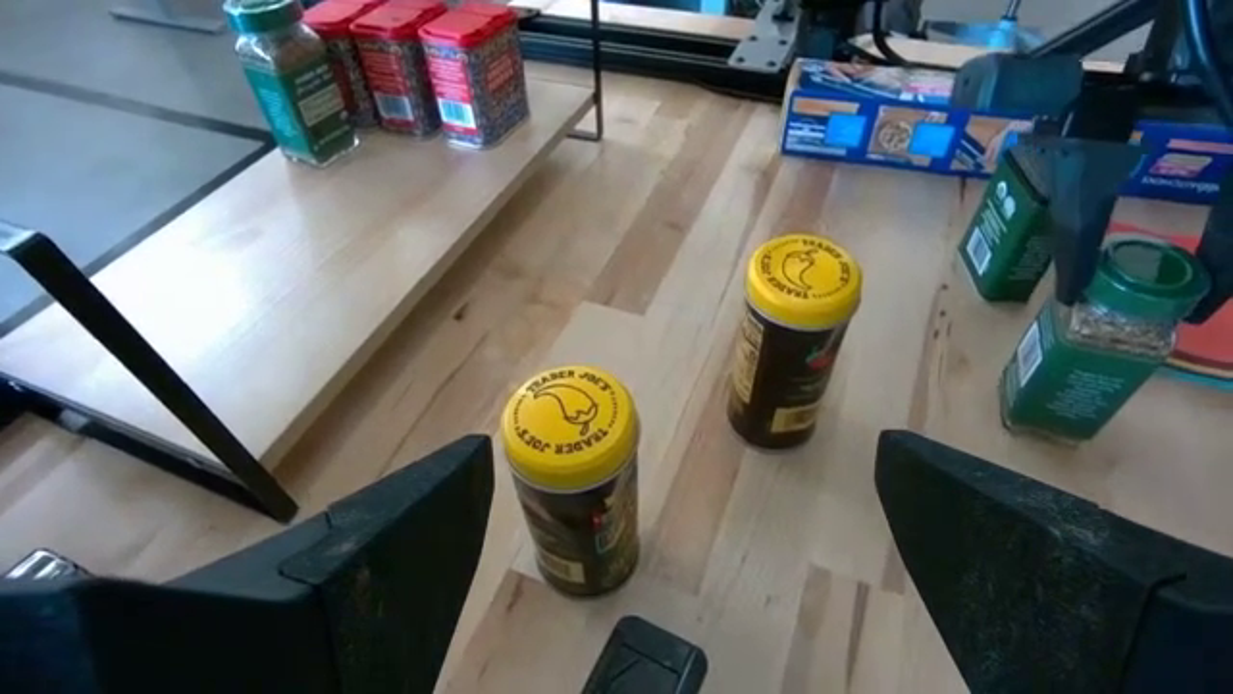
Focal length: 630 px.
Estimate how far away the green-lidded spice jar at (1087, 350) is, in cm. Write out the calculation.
Actual span ≈ 11.4 cm
Edges: (1013, 429), (1182, 251)
Span in pixels = sqrt((1182 - 1013)^2 + (429 - 251)^2) = 245 px
Depth = focal length * actual span / span in pixels = 630 * 11.4 / 245 = 29.3 cm
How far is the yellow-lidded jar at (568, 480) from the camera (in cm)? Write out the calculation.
Actual span ≈ 4.5 cm
Edges: (515, 480), (636, 480)
Span in pixels = 636 - 515 = 121 px
Depth = focal length * actual span / span in pixels = 630 * 4.5 / 121 = 23.4 cm
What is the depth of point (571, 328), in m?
0.404
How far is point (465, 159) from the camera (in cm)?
46.2
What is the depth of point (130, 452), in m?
0.345
